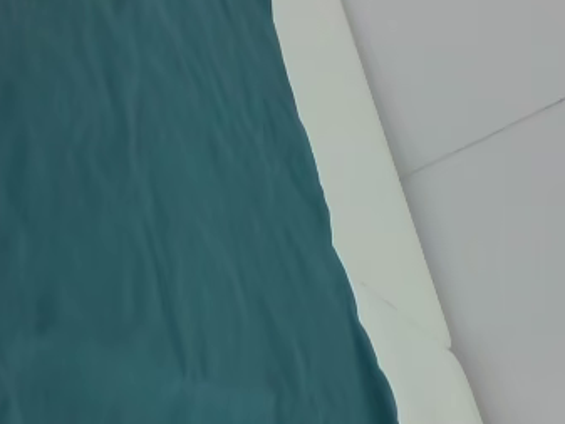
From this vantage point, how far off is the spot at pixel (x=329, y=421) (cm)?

53.8 centimeters.

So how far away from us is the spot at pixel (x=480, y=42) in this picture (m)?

1.015 meters.

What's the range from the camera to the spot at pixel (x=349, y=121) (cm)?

91.8 centimeters.

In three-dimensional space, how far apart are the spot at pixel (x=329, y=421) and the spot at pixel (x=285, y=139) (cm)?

23.1 centimeters.

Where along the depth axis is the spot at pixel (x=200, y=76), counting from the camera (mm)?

603 millimeters.

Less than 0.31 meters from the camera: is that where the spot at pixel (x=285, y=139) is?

Nope.

